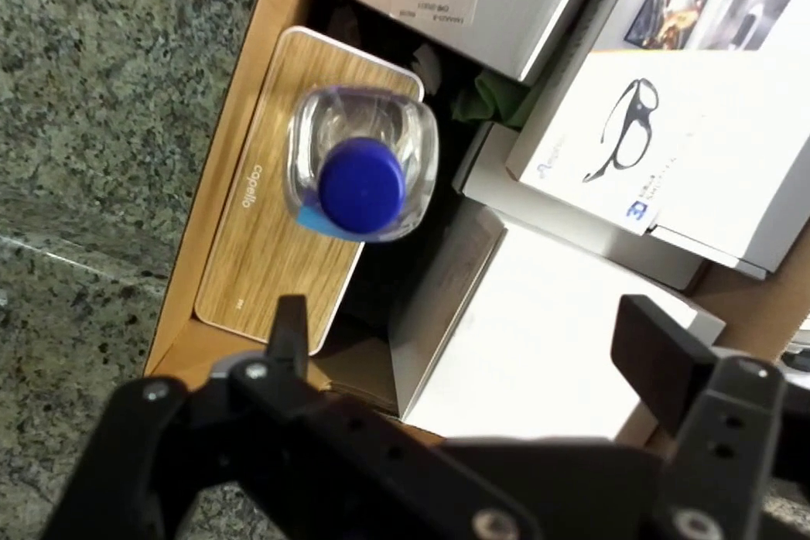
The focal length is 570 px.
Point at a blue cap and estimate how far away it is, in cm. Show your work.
Location: (360, 186)
Opposite edges: (361, 138), (361, 234)
Size in pixels = 234 − 138 = 96 px
Real size ≈ 3.1 cm
Depth = focal length × real size / size in pixels = 570 × 3.1 / 96 = 18.4 cm
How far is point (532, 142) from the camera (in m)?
0.322
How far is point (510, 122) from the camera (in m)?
0.363
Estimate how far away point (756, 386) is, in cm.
11.1
